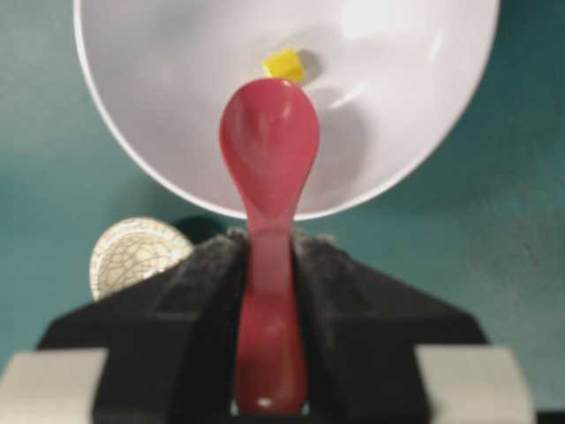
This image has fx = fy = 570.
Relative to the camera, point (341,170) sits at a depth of 0.22 metres.
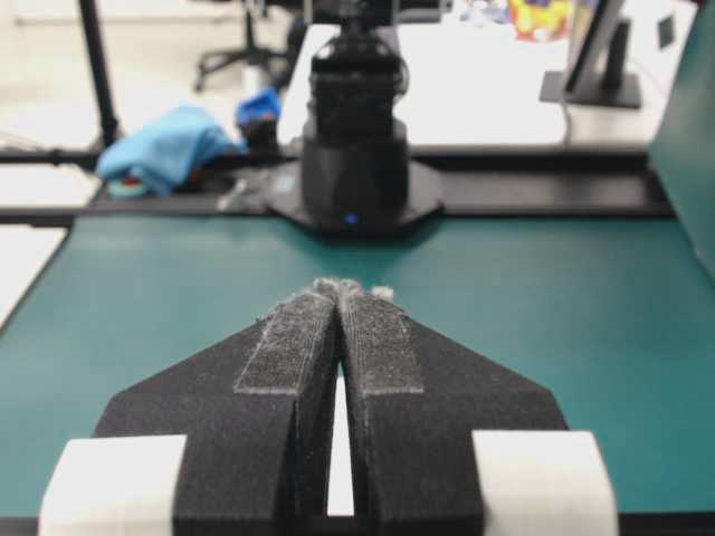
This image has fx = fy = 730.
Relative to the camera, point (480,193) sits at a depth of 0.86 metres.
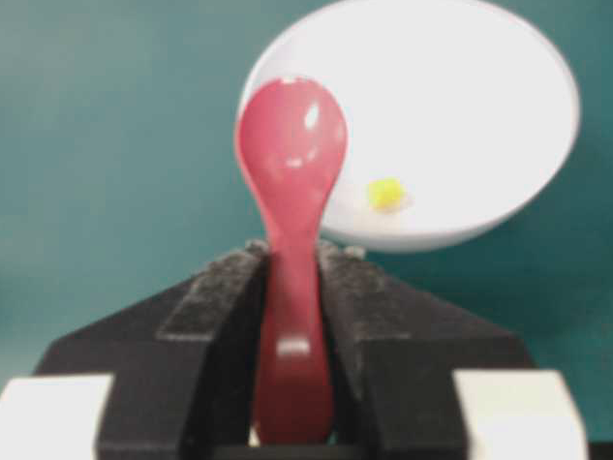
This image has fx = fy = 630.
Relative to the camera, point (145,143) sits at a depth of 0.38 metres.
